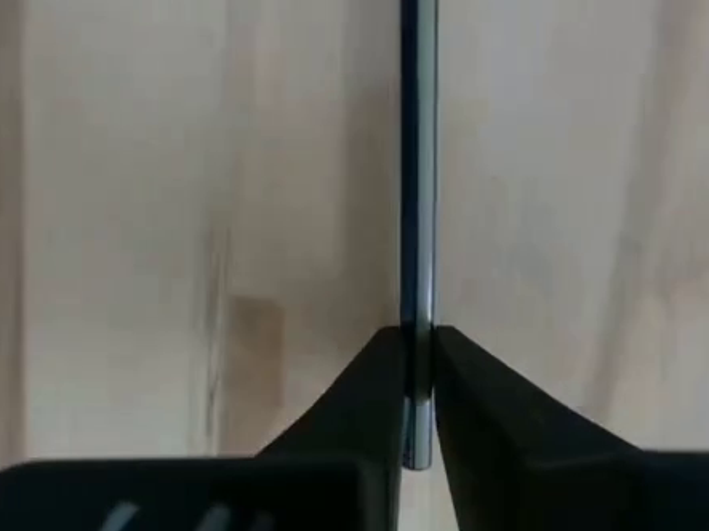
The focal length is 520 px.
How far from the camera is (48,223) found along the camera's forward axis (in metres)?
0.11

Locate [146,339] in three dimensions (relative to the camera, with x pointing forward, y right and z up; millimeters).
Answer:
(111, -44, -16)

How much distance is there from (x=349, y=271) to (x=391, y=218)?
0.01 meters

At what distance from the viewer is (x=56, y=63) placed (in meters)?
0.10

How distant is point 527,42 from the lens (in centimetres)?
9.8

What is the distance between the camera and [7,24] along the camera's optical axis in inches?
3.97

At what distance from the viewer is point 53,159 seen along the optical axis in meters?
0.10

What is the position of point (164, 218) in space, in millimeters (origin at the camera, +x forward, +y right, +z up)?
(106, -38, 10)

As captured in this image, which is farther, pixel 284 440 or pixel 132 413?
pixel 132 413

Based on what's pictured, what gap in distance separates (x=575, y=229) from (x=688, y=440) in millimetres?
55

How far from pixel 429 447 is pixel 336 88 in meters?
0.08

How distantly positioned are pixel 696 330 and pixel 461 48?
0.08m

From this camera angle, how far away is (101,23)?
0.327 feet

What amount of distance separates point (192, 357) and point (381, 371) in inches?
1.92

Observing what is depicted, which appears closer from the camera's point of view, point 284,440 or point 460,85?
point 284,440

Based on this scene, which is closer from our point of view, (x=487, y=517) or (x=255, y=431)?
(x=487, y=517)

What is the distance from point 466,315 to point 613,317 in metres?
0.03

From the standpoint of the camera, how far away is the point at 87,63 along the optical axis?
3.99 inches

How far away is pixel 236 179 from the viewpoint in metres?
0.10

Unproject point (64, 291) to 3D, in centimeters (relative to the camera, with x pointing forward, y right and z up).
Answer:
(11.0, -6.0, -0.5)

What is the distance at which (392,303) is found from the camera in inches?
4.24
